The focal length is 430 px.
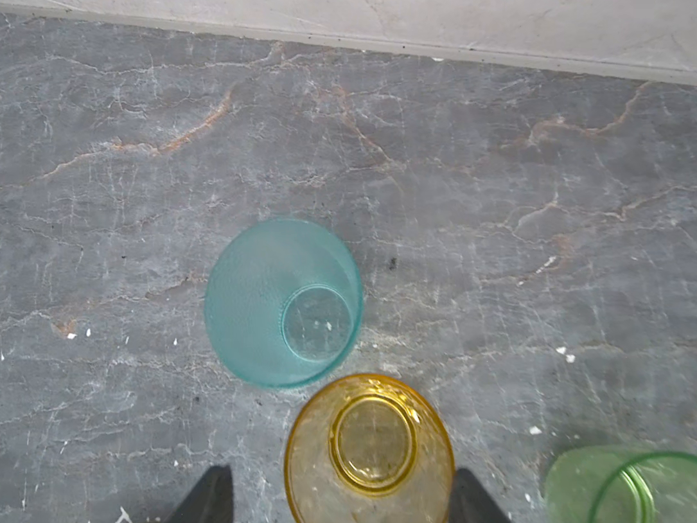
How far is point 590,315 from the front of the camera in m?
0.308

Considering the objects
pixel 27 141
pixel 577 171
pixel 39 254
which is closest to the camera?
pixel 577 171

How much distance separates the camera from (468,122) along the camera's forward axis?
34.6 cm

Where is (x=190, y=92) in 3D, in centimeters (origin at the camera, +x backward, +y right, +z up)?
(-37.6, -14.2, 14.2)

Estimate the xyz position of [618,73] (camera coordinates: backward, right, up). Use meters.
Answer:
(-0.343, 0.215, 0.141)

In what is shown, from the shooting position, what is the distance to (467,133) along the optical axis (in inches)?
13.55

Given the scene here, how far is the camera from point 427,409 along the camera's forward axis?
0.222 metres

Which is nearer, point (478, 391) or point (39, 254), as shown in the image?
point (478, 391)

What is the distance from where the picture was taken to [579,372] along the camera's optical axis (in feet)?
0.988

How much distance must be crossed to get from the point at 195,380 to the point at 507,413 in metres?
0.223

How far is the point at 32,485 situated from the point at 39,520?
0.075 feet

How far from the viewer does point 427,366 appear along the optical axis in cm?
31.0

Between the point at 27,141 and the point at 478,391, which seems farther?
the point at 27,141

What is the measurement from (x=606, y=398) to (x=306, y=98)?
30.8 cm

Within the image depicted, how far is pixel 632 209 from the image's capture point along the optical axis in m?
0.320

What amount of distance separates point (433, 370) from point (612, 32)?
0.281 metres

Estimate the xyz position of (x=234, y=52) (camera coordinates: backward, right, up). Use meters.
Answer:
(-0.381, -0.104, 0.178)

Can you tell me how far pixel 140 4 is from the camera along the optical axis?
15.69 inches

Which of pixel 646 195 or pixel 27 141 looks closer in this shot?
pixel 646 195

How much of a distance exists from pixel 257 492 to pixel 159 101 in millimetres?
311

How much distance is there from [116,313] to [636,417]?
1.246 feet

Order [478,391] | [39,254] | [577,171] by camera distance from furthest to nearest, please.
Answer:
[39,254], [577,171], [478,391]

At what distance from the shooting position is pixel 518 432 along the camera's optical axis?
0.297 metres
